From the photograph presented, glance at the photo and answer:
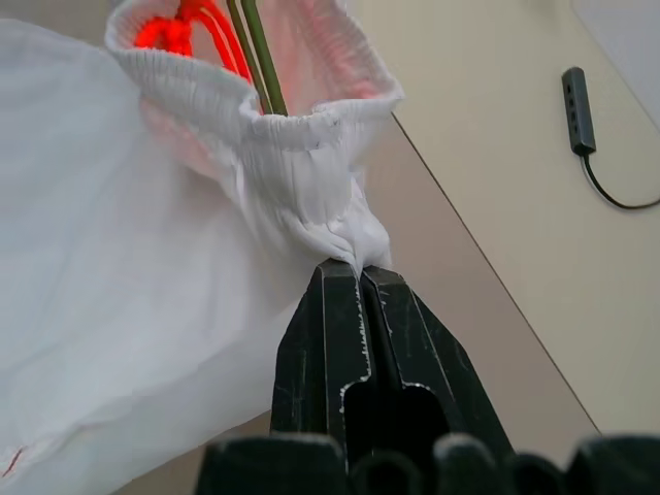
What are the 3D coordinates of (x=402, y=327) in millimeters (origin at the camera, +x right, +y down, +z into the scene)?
(13, 13, 67)

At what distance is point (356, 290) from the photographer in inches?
2.93

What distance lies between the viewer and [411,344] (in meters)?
0.064

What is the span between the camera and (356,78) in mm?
123

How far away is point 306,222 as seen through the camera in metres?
0.092

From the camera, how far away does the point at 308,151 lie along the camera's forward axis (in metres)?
0.086

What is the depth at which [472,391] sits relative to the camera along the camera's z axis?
0.060 m

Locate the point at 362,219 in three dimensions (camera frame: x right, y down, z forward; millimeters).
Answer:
(9, -6, 94)

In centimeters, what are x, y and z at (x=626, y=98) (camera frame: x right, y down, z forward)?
(38.8, -19.0, 51.6)

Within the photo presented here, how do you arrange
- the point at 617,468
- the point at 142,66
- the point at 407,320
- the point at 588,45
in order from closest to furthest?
the point at 617,468, the point at 407,320, the point at 142,66, the point at 588,45

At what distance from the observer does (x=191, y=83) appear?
9.9 centimetres

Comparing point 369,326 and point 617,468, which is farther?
point 369,326

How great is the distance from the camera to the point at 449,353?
6.4 centimetres

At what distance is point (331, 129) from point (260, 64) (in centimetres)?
5.4

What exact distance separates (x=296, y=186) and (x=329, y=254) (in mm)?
17

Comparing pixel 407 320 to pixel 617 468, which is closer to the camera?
pixel 617 468

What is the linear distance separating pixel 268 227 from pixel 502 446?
6.8 cm

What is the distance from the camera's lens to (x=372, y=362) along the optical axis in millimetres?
61

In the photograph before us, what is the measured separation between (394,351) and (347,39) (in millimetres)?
99

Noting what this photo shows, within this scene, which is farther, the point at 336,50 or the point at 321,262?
the point at 336,50

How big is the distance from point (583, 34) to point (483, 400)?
2.147 feet

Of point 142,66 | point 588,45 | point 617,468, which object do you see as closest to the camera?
point 617,468
